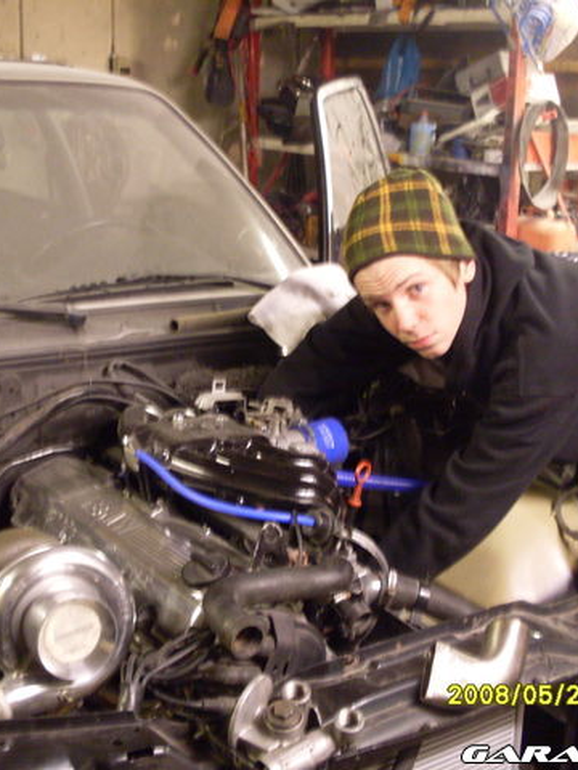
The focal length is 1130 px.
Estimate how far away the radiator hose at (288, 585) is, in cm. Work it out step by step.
Edges: (228, 650), (347, 563)
Physical size ≈ 19.3 cm
Size in pixels = sqrt((347 - 228)^2 + (650 - 563)^2) = 147 px
Depth = focal length * physical size / size in pixels = 1130 * 19.3 / 147 = 148.4 cm
